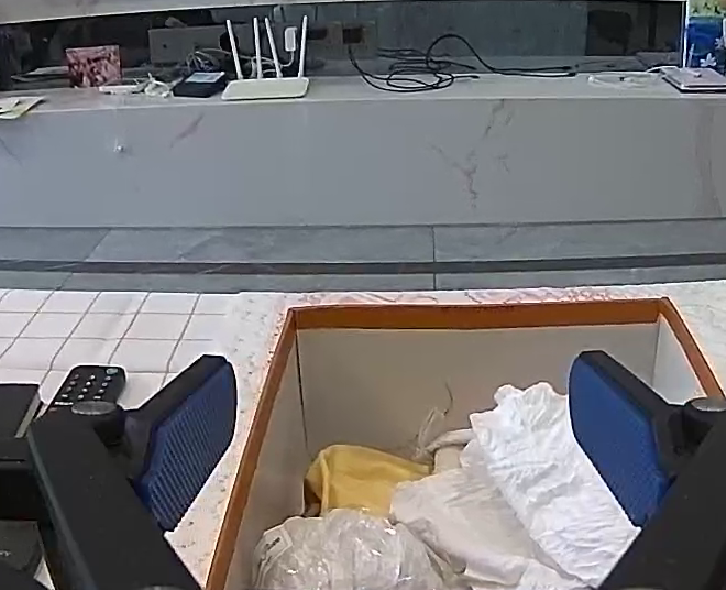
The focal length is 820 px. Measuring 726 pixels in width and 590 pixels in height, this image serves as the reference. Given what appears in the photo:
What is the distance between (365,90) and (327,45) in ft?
0.720

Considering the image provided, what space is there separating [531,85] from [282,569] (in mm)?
1594

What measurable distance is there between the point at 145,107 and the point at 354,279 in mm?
614

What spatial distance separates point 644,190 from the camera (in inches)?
68.75

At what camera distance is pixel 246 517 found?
32.4 cm

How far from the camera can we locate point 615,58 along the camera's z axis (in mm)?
1857

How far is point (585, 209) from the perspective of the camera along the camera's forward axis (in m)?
1.774

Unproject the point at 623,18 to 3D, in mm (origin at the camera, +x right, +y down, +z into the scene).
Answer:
(626, -653, 1812)

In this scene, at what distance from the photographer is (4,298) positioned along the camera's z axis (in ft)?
2.257

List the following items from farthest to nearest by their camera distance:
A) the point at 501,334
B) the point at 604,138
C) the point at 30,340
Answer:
1. the point at 604,138
2. the point at 30,340
3. the point at 501,334

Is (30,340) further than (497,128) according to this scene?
No

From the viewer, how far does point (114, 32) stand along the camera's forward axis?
189.9cm

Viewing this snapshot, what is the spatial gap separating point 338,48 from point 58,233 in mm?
805

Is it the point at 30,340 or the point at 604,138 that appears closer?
the point at 30,340

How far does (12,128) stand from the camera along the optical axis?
1.775 metres

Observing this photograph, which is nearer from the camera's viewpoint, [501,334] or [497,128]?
[501,334]

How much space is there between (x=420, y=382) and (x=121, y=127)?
1501 mm

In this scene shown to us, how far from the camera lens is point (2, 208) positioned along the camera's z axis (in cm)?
186.8

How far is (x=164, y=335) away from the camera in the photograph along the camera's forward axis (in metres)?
0.633

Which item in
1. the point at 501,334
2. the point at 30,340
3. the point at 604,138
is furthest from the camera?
the point at 604,138

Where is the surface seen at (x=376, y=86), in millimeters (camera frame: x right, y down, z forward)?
(29, -459, 1771)

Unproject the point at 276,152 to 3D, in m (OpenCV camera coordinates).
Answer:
(-0.190, -0.308, 1.764)

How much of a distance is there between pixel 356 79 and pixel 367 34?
0.451ft
